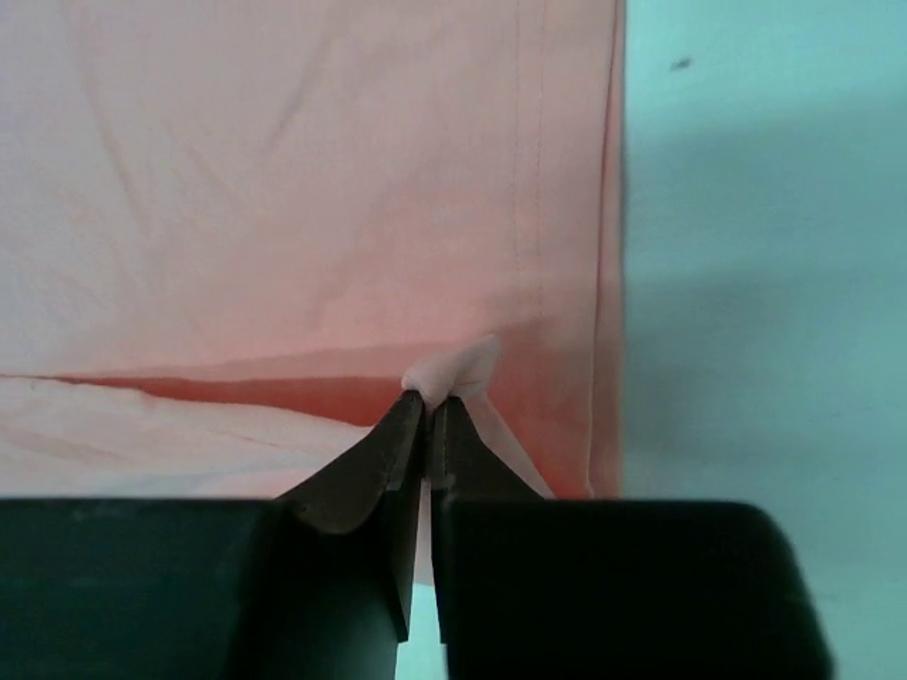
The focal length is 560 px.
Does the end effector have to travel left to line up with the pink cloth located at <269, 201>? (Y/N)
Y
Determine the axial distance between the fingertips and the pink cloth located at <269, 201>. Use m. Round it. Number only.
0.07
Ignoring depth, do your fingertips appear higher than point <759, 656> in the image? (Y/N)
Y
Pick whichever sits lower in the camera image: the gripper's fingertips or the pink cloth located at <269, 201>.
the gripper's fingertips
